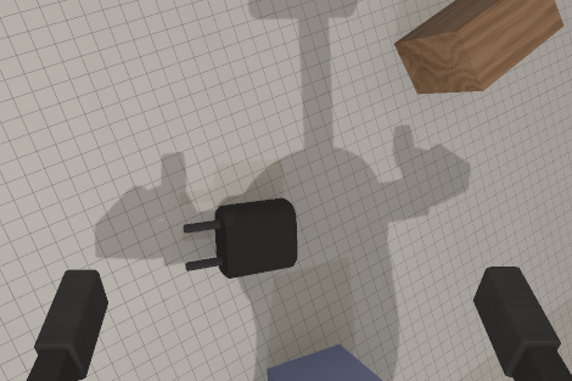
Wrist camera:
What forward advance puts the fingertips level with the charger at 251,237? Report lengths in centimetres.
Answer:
7.7
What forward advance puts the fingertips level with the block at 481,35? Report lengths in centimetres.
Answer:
14.6
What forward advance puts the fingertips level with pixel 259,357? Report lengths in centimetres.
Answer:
6.0
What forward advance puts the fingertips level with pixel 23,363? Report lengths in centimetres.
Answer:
3.3
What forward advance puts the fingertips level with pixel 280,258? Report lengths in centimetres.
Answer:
7.6
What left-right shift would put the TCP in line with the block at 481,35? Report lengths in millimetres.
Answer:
right 105
